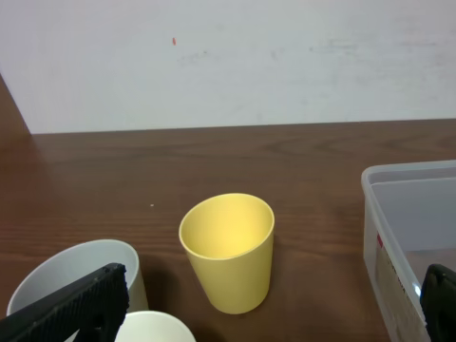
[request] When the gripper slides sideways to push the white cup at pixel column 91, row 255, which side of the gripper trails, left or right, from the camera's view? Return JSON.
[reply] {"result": "right"}
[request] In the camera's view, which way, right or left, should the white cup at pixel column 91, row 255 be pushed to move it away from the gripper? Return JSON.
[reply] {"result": "left"}
